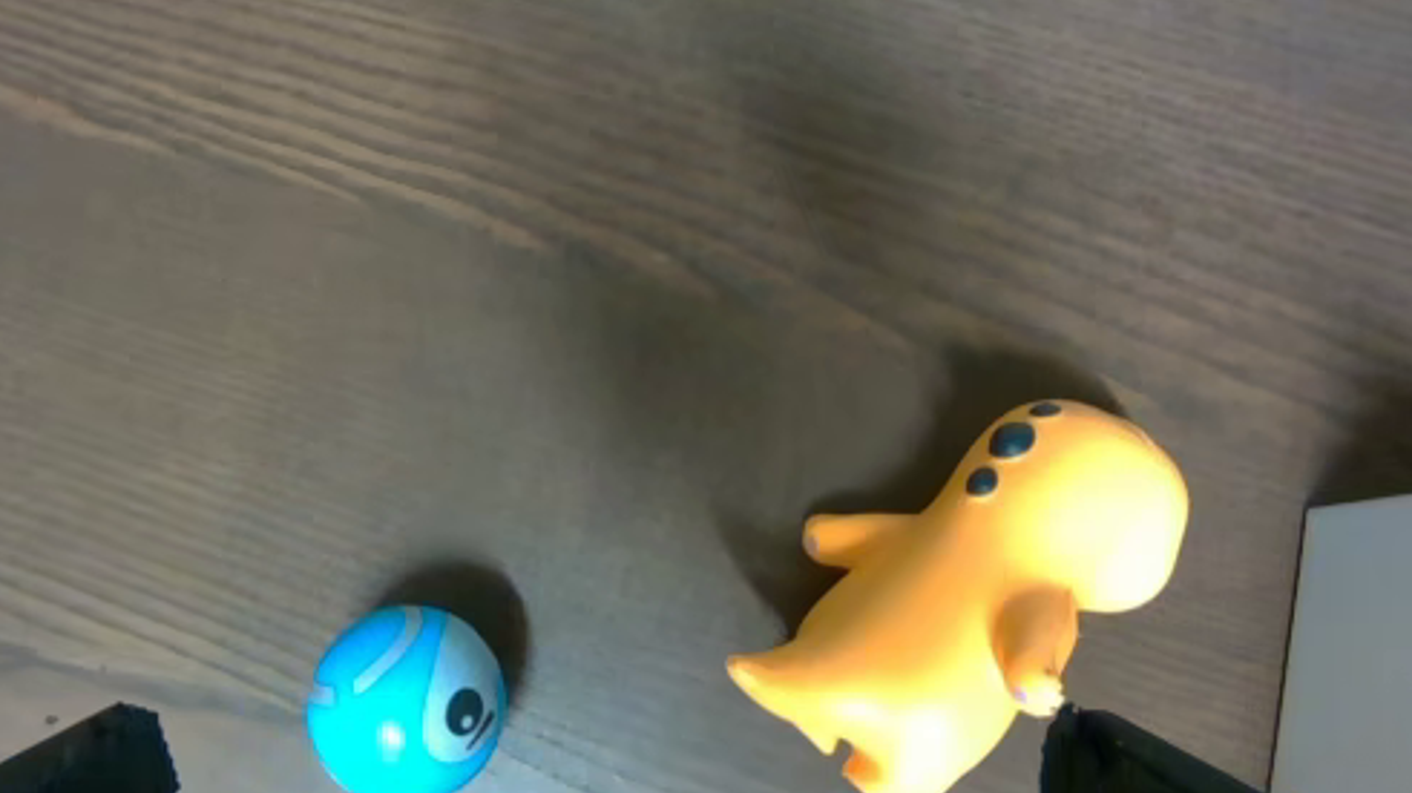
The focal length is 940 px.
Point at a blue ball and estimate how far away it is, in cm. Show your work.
Pixel: (406, 699)
Edges: (309, 706), (504, 706)
Size in pixels = 504 − 309 = 195 px
Real size ≈ 5.6 cm
Distance from the camera = focal length × real size / size in pixels = 940 × 5.6 / 195 = 27.0 cm
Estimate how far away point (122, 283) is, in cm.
35.0
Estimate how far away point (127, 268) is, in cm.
35.1
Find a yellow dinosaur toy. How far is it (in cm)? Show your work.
Pixel: (930, 645)
Edges: (815, 746), (1112, 414)
Size in pixels = √((1112 − 815)² + (746 − 414)²) = 445 px
Real size ≈ 13.0 cm
Distance from the camera = focal length × real size / size in pixels = 940 × 13.0 / 445 = 27.5 cm
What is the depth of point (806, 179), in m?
0.348
